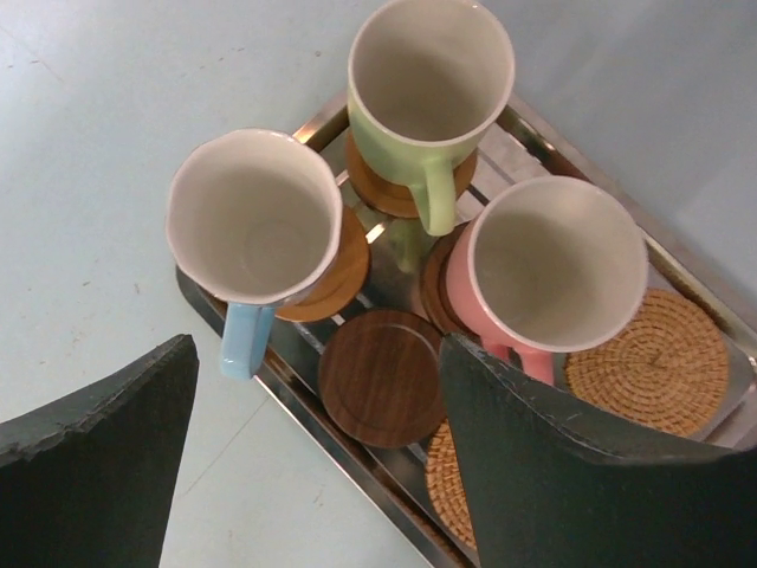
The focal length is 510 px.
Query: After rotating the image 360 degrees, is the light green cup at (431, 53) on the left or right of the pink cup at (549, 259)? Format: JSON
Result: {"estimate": "left"}
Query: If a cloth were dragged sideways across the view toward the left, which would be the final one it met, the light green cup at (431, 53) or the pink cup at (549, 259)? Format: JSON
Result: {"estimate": "the light green cup"}
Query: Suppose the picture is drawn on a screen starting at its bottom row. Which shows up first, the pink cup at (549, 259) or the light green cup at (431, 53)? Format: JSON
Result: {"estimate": "the pink cup"}
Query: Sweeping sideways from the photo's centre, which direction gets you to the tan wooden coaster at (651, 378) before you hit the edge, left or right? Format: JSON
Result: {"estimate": "right"}
